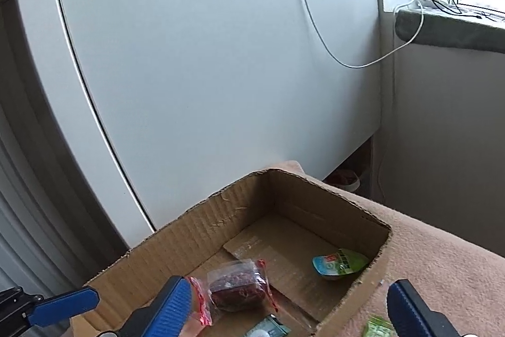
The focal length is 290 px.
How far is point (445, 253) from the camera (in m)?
0.26
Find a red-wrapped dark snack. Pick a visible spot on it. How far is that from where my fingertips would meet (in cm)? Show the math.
Where the fingertips would meet: pixel (289, 284), depth ~ 12.9 cm
Red-wrapped dark snack: pixel (239, 285), depth ~ 23.3 cm
Forward = object depth - fingertip depth = 23.3 - 12.9 = 10.4 cm
Right of the fingertips ~ -4.1 cm
Down from the fingertips ~ 3.1 cm
Total distance = sqrt(forward**2 + right**2 + down**2) = sqrt(10.4**2 + (-4.1)**2 + 3.1**2) = 11.6 cm
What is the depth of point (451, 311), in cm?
21.6
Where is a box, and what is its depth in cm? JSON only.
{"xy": [278, 217], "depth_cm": 33.3}
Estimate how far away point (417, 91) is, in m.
0.60
